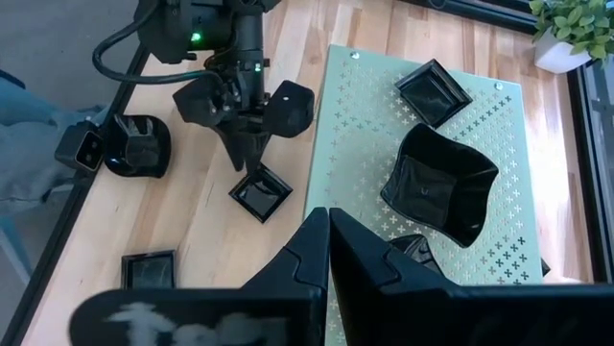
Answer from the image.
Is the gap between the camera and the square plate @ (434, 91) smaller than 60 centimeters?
yes
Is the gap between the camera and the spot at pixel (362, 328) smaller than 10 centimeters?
yes
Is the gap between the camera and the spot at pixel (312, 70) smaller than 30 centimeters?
no
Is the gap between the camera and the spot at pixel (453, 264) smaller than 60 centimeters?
yes
